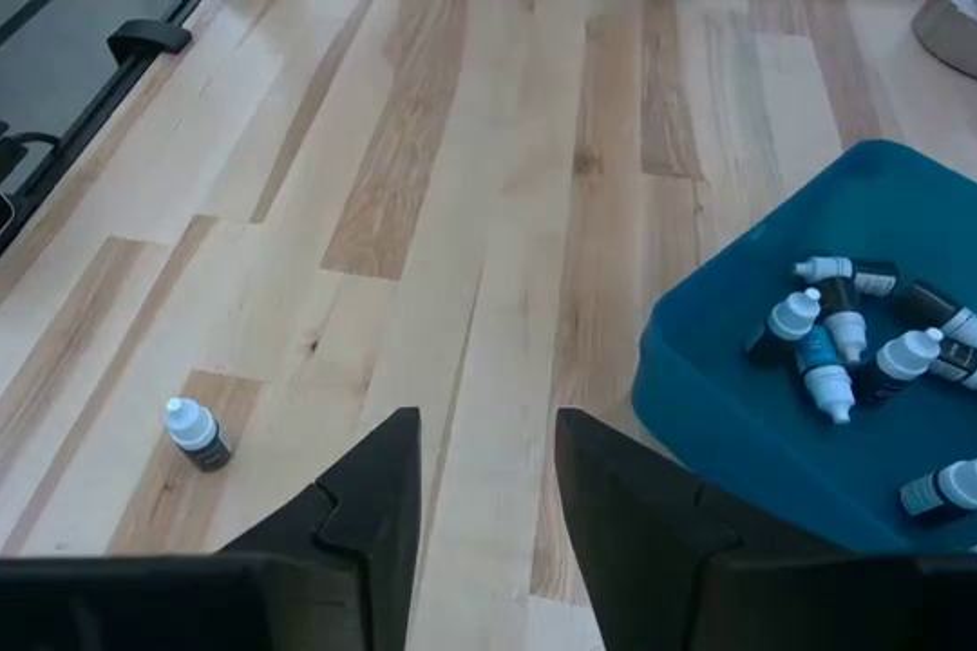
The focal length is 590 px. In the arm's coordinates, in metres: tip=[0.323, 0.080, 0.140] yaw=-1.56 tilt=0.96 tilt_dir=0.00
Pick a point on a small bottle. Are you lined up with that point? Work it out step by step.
Small bottle: pixel (190, 424)
Going straight down, the gripper lands at: (450, 595)
Gap right in the picture ≈ -0.106 m
Gap up in the picture ≈ 0.057 m
Picture right, in the arm's axes = (cos(yaw), sin(yaw)) = (cos(-1.56), sin(-1.56)) = (0.011, -1.000)
Picture up, in the arm's axes = (-sin(yaw), cos(yaw)) = (1.000, 0.011)
Move = gap right × picture right + gap up × picture up = -0.106 × (0.011, -1.000) + 0.057 × (1.000, 0.011) = (0.056, 0.107) m
Target = tip + move = (0.323, 0.080) + (0.056, 0.107) = (0.379, 0.187) m
Distance to move = √(0.056² + 0.107²) = 0.121 m
Lined up (within 0.02 m)? 0.121 ≥ 0.02, so no
